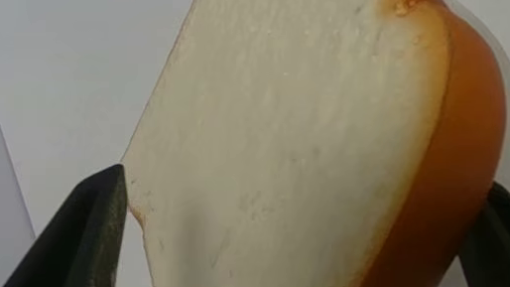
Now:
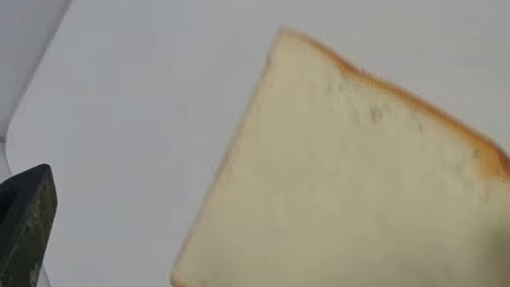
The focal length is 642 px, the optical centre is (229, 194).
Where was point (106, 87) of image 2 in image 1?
out of view
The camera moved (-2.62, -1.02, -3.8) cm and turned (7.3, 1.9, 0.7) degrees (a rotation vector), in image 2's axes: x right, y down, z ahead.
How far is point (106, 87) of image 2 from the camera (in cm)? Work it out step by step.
Same point in image 1: out of view, so can't triangulate
Estimated depth ≈ 46.3 cm
